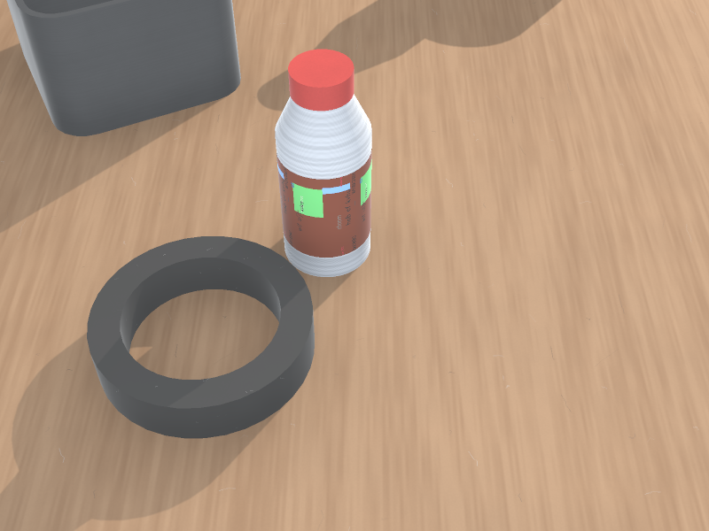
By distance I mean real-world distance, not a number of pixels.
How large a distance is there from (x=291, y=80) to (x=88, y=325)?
14.9cm

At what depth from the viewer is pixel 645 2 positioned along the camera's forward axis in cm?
67.5

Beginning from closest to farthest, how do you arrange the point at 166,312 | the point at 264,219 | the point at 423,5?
1. the point at 166,312
2. the point at 264,219
3. the point at 423,5

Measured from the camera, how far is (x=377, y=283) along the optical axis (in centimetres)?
48.7

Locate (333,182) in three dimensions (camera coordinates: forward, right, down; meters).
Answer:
(0.442, -0.010, -0.040)

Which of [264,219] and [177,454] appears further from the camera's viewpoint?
[264,219]

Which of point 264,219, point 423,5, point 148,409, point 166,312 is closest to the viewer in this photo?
point 148,409

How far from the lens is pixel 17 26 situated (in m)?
0.587

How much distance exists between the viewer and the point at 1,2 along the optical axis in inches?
26.73

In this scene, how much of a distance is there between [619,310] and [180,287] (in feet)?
0.738

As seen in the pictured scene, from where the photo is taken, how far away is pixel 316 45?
2.095 feet

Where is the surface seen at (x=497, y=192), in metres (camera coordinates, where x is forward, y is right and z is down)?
(0.535, 0.083, -0.042)

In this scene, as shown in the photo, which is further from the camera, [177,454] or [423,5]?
[423,5]

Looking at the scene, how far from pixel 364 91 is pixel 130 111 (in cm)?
14.9

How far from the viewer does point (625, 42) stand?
639 mm

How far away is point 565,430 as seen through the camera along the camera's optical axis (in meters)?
0.425

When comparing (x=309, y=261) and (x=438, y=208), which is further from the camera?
(x=438, y=208)

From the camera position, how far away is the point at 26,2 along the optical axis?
2.044 feet

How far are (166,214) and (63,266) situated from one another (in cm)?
6.4

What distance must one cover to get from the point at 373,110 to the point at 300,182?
6.28 inches

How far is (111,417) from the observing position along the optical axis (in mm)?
431

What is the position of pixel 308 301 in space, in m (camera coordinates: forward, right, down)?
(0.447, -0.022, 0.017)

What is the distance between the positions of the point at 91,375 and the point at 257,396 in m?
0.090
